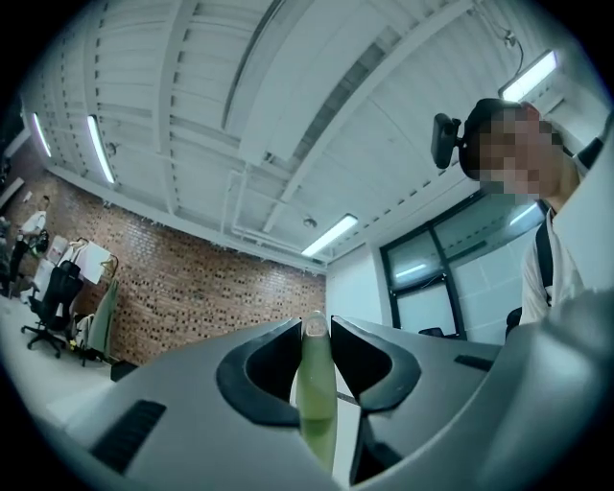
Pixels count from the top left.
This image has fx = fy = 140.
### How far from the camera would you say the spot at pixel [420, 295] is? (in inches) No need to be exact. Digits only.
67

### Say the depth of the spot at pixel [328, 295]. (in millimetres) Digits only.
2981

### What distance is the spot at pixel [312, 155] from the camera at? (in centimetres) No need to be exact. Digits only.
133

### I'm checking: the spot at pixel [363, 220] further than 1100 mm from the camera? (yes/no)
Yes.

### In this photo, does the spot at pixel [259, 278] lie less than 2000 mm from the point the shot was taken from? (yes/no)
No.

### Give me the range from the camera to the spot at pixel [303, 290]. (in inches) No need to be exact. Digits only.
112

